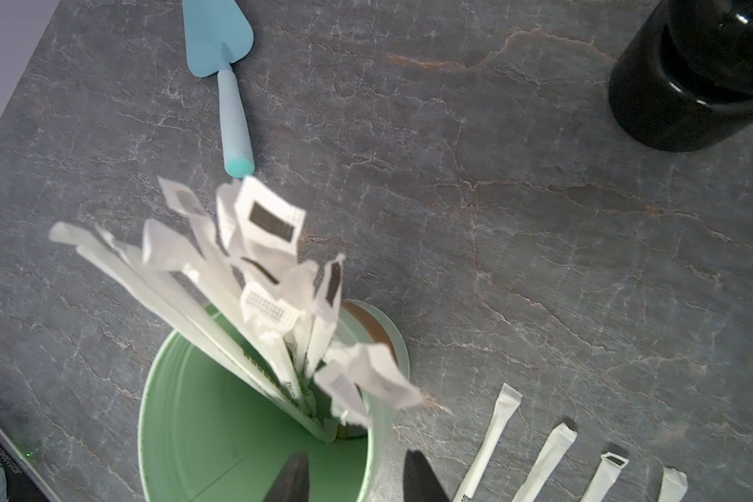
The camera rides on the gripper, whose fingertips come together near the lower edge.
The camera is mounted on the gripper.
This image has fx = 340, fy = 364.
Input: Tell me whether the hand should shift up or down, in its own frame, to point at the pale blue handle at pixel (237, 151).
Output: up
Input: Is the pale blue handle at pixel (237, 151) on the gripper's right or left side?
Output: left
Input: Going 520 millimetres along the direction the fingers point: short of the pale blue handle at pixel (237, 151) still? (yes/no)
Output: no
